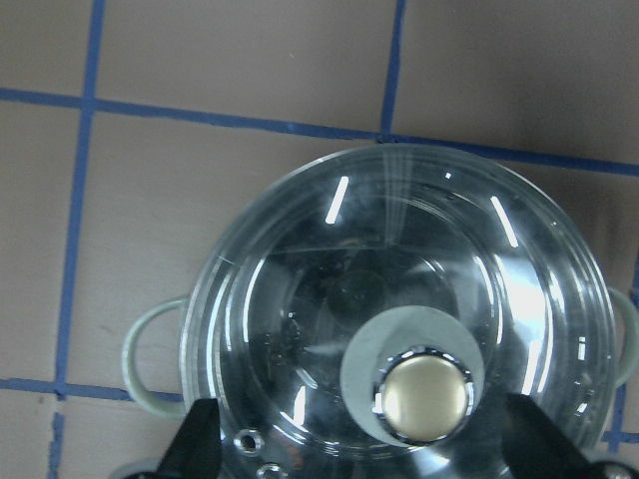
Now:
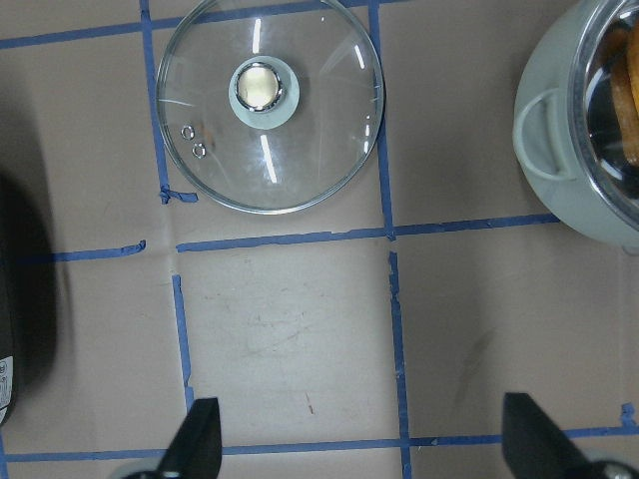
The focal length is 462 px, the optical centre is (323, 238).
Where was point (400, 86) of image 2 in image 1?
[101, 214]
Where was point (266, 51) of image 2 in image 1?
out of view
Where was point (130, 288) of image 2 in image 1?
out of view
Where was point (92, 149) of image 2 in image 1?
out of view
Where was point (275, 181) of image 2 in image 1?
out of view
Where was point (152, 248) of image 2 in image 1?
out of view
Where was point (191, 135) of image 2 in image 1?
out of view
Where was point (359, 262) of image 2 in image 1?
[16, 419]
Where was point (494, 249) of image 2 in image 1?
hidden
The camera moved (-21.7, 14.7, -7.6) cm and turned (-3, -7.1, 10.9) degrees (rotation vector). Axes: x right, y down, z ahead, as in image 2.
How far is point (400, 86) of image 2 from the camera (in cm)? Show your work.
Match in image 1: (101, 214)
Lens distortion: small
Corrected for the turn = (101, 214) rotated by (3, 7.1, -10.9) degrees = (165, 227)
Shift in x = 165 − 400 = -235 px
Pixels from centre = 165 − 323 = -158 px
Depth = (focal length × move right − pixels from centre × move ahead) ÷ shift = (462 × (-21.7) − (-158) × (-7.6)) ÷ (-235) = (-10025.4 − 1200.8) ÷ (-235) = -11226.2 ÷ (-235) = 47.8 cm
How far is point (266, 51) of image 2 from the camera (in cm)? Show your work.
Match in image 1: out of view, so can't triangulate
Depth by eye ≈ 48.0 cm
